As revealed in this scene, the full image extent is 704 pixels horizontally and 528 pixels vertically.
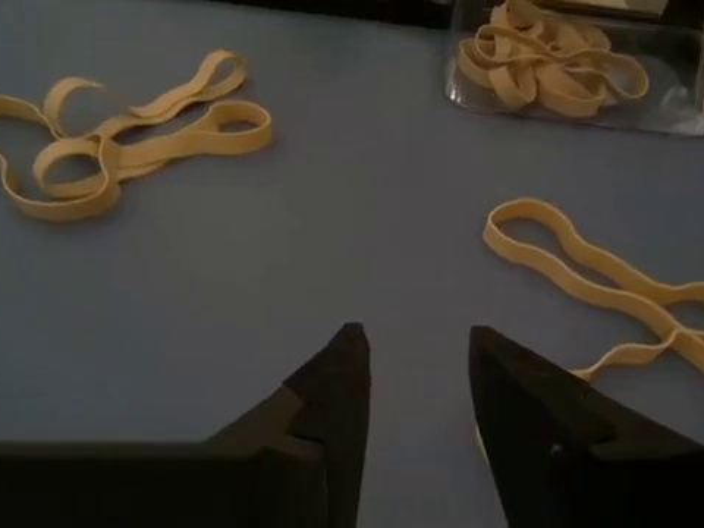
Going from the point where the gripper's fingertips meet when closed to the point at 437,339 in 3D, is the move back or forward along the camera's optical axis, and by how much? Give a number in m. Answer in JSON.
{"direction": "forward", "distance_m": 0.136}

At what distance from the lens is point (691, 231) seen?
304 millimetres

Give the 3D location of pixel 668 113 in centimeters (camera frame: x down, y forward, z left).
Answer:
(-13.1, 39.7, -27.6)

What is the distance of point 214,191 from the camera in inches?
12.26

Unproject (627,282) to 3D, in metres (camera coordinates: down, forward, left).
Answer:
(0.010, 0.262, -0.158)

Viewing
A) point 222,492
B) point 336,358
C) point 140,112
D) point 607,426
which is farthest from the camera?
point 140,112

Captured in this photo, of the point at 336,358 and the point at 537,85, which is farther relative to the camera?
the point at 537,85

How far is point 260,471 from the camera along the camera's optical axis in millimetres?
36

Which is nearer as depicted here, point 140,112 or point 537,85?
point 140,112

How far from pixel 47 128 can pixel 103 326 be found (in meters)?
0.19

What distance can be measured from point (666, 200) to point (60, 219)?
15.56 inches

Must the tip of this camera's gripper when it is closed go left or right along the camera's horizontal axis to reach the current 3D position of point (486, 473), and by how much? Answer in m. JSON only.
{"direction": "right", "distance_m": 0.042}

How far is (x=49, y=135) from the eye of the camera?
340 millimetres

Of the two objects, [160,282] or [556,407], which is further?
[160,282]

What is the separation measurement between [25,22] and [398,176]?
383mm

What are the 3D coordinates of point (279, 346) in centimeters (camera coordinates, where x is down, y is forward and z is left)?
(4.1, 24.0, 3.6)

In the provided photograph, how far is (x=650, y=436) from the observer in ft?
0.19

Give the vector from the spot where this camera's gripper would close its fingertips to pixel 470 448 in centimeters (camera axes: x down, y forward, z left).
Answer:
(6.2, 10.1, -3.6)

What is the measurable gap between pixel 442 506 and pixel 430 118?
0.29 metres

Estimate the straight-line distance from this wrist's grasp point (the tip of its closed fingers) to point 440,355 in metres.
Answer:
0.14

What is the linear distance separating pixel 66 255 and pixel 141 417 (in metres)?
0.11

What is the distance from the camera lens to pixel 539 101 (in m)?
0.39

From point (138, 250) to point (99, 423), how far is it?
0.334ft

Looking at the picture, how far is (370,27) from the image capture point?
0.48 metres

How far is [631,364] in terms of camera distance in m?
0.24

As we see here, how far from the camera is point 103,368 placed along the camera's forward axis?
22.9 cm

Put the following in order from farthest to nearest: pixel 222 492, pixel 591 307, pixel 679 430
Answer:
1. pixel 591 307
2. pixel 679 430
3. pixel 222 492
